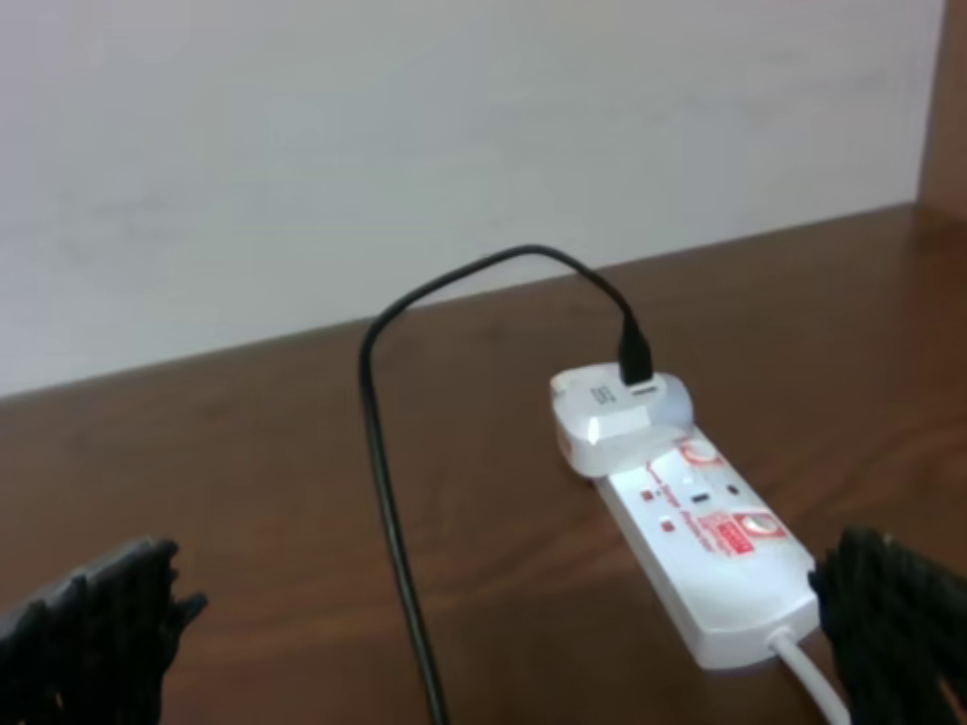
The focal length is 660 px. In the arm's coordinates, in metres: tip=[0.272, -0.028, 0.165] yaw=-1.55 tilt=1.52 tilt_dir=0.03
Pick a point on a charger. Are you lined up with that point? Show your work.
Charger: at (373, 431)
Going straight down, the gripper lands: below the image
Offset right in the image ≈ -0.106 m
Offset up in the image ≈ 0.302 m
Image right, in the arm's axes = (cos(yaw), sin(yaw)) = (cos(-1.55), sin(-1.55)) = (0.021, -1.000)
Image up, in the arm's axes = (-sin(yaw), cos(yaw)) = (1.000, 0.021)
Move = offset right · image right + offset up · image up = -0.106 · (0.021, -1.000) + 0.302 · (1.000, 0.021) = (0.300, 0.112) m
Target = tip + move = (0.272, -0.028) + (0.300, 0.112) = (0.572, 0.084) m
Length of the move = √(0.300² + 0.112²) = 0.320 m
Lined up (within 0.02 m)? 0.320 ≥ 0.02, so no
